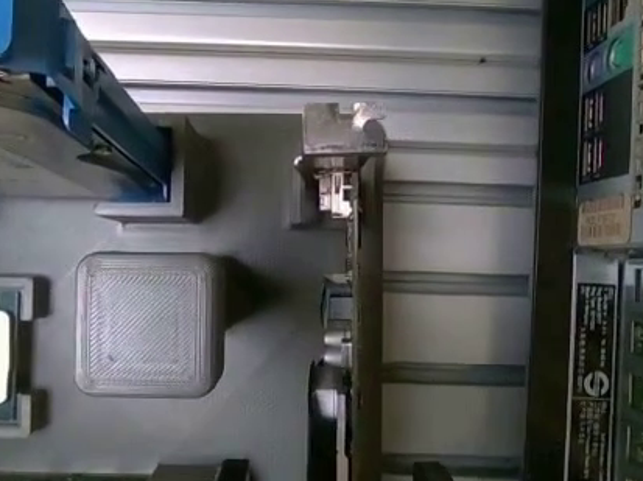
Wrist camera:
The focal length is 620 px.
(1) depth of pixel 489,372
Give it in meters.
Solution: 0.264m
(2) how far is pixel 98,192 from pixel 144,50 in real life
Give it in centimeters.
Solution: 7.6cm
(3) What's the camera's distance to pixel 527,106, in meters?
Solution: 0.270m
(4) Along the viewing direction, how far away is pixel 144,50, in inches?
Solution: 10.4in
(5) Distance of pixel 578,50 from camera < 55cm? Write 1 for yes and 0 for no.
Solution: 1
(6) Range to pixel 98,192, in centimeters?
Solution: 22.6cm
